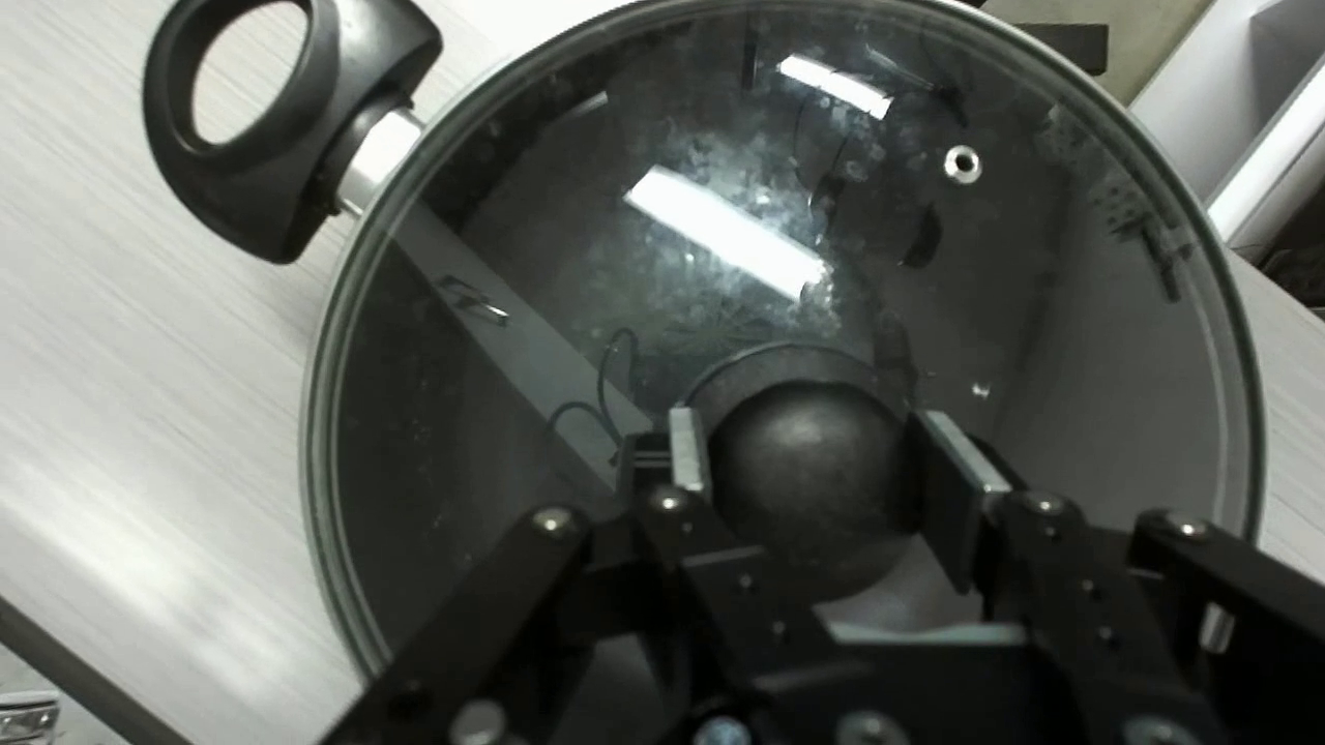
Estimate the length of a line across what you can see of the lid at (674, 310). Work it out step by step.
Real span: about 24.5 cm
Endpoints: (315, 368), (1206, 225)
Span in the image = sqrt((1206 - 315)^2 + (368 - 225)^2) = 902 px
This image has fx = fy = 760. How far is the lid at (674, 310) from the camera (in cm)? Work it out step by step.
Distance = focal length * real span / span in the image = 760 * 24.5 / 902 = 20.6 cm
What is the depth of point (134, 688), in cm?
31.8
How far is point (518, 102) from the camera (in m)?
0.207
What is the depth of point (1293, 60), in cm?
101.7
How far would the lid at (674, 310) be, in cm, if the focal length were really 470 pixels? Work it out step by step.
Distance = focal length * real span / span in the image = 470 * 24.5 / 902 = 12.8 cm
